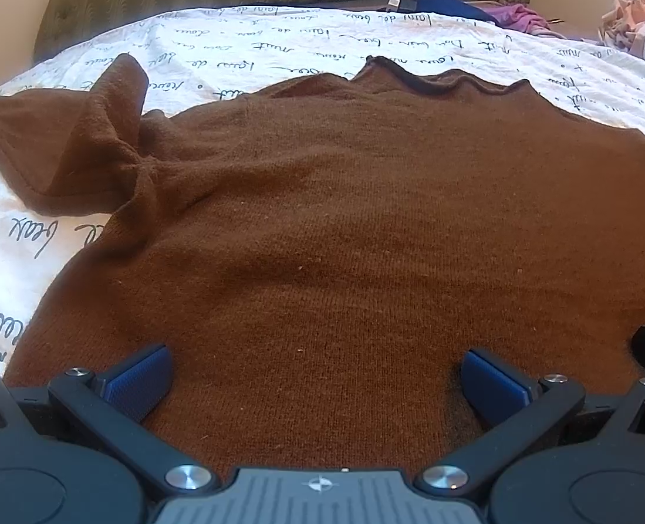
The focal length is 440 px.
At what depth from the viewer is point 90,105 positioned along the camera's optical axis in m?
0.21

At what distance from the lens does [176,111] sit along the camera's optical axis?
0.30 meters

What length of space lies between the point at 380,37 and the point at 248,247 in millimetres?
427

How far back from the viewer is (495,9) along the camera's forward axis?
93.4 centimetres

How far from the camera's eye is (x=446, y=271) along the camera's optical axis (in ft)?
0.59

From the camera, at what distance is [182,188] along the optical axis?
0.20 meters

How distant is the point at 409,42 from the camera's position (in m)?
0.48

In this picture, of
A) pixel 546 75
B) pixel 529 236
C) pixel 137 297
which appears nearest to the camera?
pixel 137 297

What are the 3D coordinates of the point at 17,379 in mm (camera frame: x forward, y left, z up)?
(118, 102, -40)

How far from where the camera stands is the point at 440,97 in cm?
34.8

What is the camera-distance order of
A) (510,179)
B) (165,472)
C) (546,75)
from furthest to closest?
(546,75)
(510,179)
(165,472)

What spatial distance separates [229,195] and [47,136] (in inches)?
6.22

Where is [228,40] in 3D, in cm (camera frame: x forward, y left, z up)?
(46.2, 11.0, 26.0)

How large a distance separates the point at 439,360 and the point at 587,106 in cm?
37.9

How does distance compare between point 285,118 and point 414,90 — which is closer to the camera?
point 285,118

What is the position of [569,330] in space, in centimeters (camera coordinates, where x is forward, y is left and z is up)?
(15.7, -10.1, -2.8)

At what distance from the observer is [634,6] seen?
2.448 feet

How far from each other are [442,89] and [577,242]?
204 millimetres

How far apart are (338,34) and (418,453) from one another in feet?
1.61

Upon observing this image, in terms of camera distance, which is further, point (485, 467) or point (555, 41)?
point (555, 41)

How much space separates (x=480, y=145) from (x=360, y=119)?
0.282 feet

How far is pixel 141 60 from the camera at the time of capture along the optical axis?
396 millimetres

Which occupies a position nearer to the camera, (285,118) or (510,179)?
(510,179)
